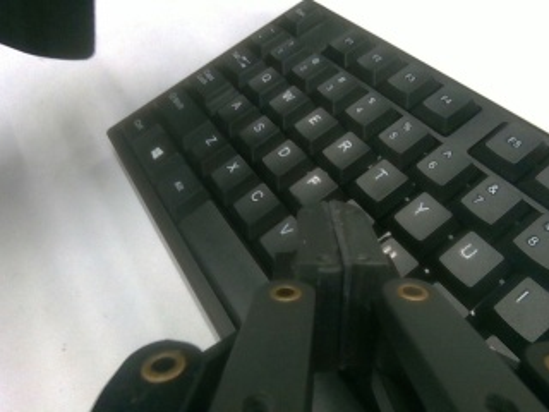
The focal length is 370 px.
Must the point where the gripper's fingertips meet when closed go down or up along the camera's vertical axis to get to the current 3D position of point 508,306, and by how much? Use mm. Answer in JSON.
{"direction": "down", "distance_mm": 20}

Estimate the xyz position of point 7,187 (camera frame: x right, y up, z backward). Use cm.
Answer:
(-14.1, 1.0, -20.4)

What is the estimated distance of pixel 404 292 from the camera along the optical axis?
67mm

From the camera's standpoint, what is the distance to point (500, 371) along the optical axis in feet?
0.159

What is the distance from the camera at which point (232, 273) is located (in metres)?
0.126

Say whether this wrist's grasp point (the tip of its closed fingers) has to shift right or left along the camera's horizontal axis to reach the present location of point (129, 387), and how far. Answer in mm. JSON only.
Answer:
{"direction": "left", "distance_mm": 35}

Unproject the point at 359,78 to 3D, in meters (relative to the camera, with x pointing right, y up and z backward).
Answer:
(0.037, 0.055, -0.159)

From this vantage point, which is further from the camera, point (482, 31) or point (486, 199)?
point (482, 31)

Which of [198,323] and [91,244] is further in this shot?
[91,244]

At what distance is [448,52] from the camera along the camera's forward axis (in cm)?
18.0

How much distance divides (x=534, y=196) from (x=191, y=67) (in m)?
0.187

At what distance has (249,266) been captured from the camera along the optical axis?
12.5 cm

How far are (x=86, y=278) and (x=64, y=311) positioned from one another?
0.015 m

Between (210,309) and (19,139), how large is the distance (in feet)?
0.579

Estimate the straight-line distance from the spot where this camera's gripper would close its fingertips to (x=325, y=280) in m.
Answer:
0.039

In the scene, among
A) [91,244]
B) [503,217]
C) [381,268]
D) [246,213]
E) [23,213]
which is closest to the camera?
[381,268]

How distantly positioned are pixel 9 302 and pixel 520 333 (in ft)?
0.627

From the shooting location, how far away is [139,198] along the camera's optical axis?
17.7 centimetres

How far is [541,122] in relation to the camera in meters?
0.147

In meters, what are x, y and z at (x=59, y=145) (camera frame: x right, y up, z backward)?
(-0.119, 0.034, -0.212)

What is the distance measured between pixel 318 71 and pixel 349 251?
0.353ft

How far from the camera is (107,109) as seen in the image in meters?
0.219

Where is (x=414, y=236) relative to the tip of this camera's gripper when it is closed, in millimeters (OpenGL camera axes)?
(28, -3, -1)

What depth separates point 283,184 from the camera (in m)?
0.139

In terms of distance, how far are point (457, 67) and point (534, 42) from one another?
0.038m

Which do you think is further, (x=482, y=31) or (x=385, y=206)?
(x=482, y=31)

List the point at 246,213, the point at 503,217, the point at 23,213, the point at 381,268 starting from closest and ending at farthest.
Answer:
the point at 381,268 → the point at 503,217 → the point at 246,213 → the point at 23,213
